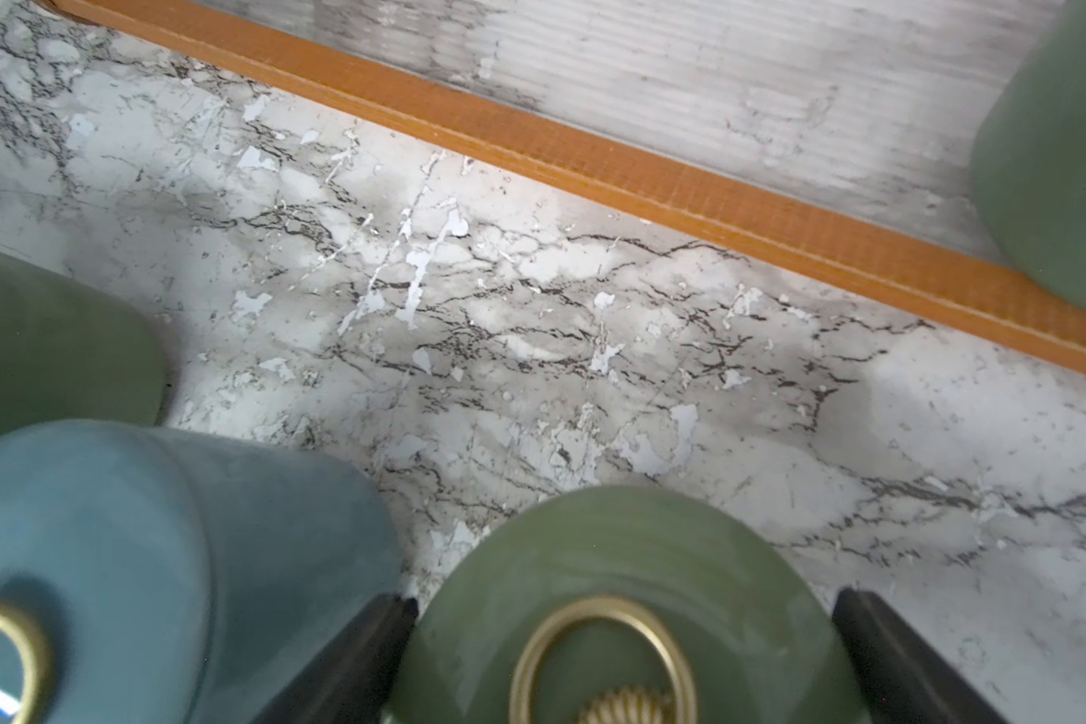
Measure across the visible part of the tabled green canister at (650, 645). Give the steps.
True size ≈ 6.8 cm
Opposite edges: (409, 645), (844, 645)
Size in pixels = 844 − 409 = 435 px
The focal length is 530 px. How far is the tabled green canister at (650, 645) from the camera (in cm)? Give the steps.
Distance from the camera = focal length × true size ÷ size in pixels = 530 × 6.8 ÷ 435 = 8.3 cm
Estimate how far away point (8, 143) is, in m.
0.231
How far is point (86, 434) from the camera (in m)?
0.100
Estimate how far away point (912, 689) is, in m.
0.074
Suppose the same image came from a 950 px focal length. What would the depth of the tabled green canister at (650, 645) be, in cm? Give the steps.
Distance from the camera = focal length × true size ÷ size in pixels = 950 × 6.8 ÷ 435 = 14.9 cm
